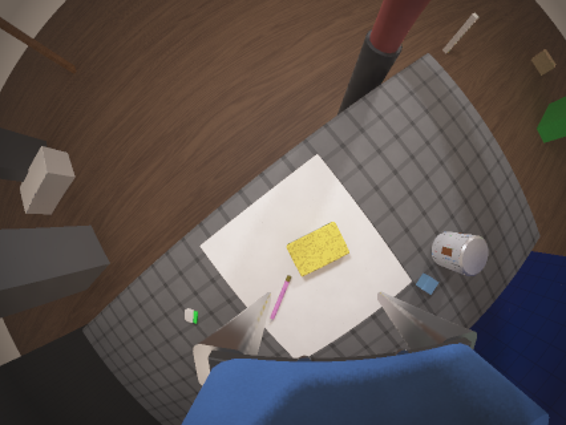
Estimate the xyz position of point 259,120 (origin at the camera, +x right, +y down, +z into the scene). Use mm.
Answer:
(-129, -503, 1248)

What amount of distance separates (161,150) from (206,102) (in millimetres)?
394

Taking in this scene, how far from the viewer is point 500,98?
44.00 inches

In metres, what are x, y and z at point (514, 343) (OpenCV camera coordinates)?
(0.550, 0.331, 0.326)

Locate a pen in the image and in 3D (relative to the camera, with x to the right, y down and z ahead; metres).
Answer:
(279,298), at (-0.007, 0.166, 0.449)

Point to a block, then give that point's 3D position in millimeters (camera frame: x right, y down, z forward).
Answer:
(427, 283), at (284, 146, 408)

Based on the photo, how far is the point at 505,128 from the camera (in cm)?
112.2

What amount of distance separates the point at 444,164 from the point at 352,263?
11.49 inches

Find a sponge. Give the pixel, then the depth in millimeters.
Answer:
(318,249), 426 millimeters

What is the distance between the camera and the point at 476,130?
421mm

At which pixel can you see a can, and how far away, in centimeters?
(460, 253), 33.0 centimeters

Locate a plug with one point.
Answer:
[190, 315]

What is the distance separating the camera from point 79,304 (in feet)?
4.51

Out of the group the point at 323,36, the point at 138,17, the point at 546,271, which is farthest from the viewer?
the point at 138,17

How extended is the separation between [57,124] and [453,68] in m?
3.22

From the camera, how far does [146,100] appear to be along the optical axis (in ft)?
4.27

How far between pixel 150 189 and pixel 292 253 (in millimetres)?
1211

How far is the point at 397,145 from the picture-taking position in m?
0.44

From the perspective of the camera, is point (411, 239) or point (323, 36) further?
point (323, 36)

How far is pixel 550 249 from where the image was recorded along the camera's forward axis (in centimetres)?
108.8

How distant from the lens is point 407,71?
432 millimetres

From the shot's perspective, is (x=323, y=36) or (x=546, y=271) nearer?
(x=546, y=271)
